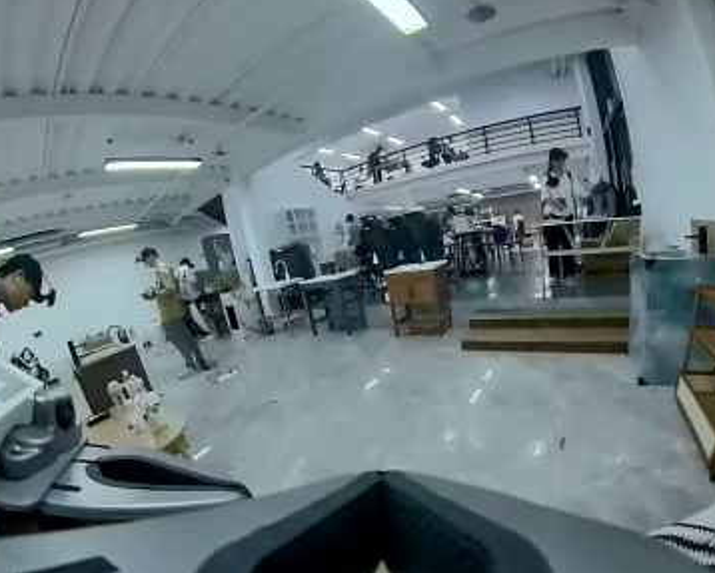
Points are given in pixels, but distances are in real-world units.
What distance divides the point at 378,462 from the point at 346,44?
311.0cm

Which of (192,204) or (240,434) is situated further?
(192,204)

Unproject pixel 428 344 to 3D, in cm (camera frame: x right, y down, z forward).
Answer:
(69.2, 56.6, 286.9)

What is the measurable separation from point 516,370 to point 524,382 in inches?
7.43

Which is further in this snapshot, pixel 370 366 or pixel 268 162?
pixel 268 162

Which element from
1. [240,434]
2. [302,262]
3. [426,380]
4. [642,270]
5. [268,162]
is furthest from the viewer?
[302,262]

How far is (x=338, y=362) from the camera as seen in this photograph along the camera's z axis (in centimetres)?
287.2

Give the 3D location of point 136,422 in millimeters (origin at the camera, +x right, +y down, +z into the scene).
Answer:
(-961, 550, 1083)

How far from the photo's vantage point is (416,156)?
4938 millimetres

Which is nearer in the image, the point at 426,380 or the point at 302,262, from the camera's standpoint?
the point at 426,380

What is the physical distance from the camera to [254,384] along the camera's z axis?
2748 mm

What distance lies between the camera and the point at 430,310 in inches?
128.84

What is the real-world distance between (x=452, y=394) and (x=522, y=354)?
2.581 ft

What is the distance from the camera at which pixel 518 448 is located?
1.209 metres

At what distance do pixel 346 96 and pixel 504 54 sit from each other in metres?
1.714

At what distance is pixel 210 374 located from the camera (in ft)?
10.798

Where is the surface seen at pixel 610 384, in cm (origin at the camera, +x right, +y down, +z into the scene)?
(156.8, 57.8, 145.0)

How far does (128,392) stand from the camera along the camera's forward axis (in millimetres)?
1551

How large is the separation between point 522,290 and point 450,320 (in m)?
0.935

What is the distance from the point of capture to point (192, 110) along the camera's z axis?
2.617m

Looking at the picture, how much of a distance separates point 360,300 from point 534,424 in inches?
108.39

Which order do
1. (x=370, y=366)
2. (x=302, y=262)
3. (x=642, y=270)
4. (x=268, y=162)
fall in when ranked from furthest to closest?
(x=302, y=262)
(x=268, y=162)
(x=370, y=366)
(x=642, y=270)

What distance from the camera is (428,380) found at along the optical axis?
2128 mm
